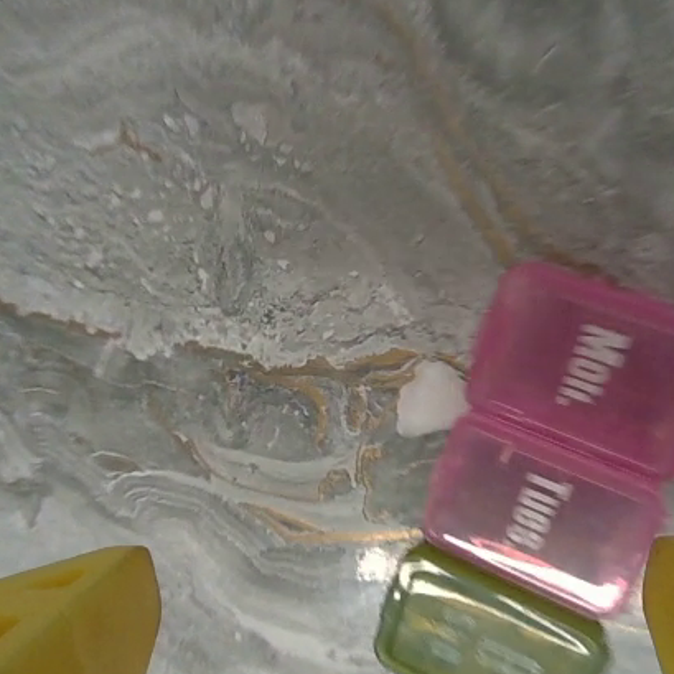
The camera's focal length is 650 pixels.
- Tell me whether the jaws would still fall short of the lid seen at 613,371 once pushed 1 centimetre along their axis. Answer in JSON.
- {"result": true}
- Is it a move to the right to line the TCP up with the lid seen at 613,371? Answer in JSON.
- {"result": true}
